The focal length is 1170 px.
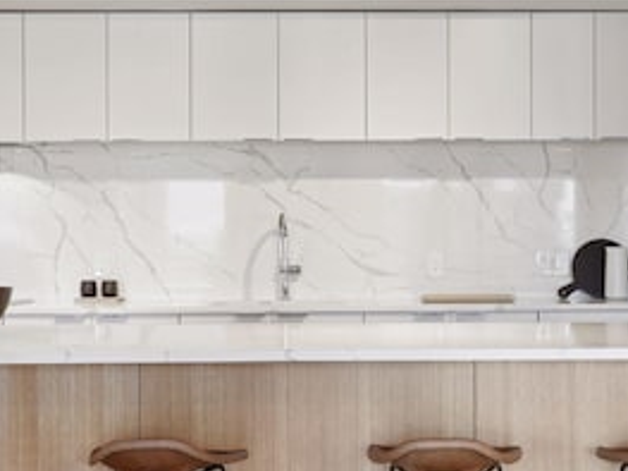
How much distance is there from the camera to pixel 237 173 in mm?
5740

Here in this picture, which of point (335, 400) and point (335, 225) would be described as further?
point (335, 225)

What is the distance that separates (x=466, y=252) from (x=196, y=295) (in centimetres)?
133

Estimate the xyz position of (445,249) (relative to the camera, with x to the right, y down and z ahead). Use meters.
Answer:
(0.64, 0.07, 5.65)

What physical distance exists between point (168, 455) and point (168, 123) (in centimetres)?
271

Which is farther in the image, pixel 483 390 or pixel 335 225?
pixel 335 225

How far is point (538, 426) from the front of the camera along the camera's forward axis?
321 centimetres

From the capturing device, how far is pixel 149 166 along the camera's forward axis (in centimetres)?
576

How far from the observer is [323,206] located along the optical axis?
18.7 feet

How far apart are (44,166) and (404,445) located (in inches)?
136

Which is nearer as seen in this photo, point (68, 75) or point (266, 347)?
point (266, 347)

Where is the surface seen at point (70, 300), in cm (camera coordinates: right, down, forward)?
(-117, 31, 578)

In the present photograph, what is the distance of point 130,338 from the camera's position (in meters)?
3.30

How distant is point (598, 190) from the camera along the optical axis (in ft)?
18.3

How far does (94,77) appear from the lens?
5409 mm

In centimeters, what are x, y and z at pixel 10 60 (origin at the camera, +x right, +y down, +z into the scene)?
(-136, -79, 543)

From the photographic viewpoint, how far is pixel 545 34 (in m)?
5.22

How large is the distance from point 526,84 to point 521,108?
11 centimetres

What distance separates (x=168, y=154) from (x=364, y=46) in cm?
113

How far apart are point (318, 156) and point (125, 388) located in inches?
100

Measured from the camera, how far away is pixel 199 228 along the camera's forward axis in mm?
5754
